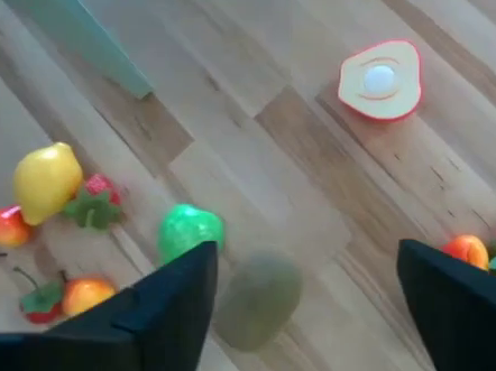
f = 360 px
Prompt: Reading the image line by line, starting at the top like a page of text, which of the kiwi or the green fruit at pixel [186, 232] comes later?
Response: the kiwi

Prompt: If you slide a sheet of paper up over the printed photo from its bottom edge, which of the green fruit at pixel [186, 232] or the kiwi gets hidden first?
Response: the kiwi

